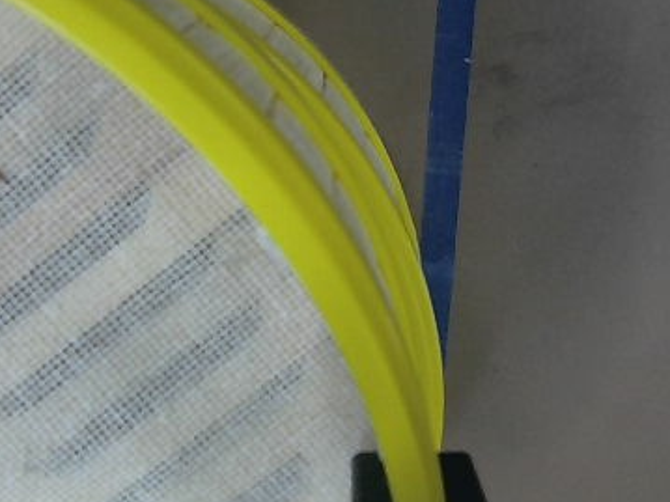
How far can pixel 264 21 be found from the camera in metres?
0.179

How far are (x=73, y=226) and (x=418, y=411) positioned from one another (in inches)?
2.56

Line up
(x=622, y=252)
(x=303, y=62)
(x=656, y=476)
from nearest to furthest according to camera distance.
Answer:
(x=303, y=62), (x=622, y=252), (x=656, y=476)

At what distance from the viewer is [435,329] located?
247 millimetres

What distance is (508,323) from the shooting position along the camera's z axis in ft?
0.835

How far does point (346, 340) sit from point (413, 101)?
126mm

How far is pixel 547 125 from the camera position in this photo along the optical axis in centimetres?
23.3

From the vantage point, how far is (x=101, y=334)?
0.152m

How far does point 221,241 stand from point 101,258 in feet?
0.067

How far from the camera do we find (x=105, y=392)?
0.156 m

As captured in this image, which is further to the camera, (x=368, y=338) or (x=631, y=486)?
(x=631, y=486)

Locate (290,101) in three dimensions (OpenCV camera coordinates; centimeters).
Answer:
(-0.7, -2.3, 12.9)

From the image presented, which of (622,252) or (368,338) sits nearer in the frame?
(368,338)

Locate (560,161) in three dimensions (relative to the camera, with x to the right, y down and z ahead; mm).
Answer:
(63, -25, 237)

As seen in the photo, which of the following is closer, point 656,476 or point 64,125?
point 64,125

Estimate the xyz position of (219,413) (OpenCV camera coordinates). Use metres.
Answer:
(-0.021, 0.029, 0.158)

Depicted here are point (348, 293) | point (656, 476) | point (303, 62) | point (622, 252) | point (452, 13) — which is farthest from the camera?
point (656, 476)

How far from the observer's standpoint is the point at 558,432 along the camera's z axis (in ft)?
0.878

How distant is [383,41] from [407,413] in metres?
0.130

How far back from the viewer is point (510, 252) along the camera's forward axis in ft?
0.809

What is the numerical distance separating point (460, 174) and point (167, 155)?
116 millimetres

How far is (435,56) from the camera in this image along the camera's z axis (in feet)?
0.743

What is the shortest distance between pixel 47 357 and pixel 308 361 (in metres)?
0.045
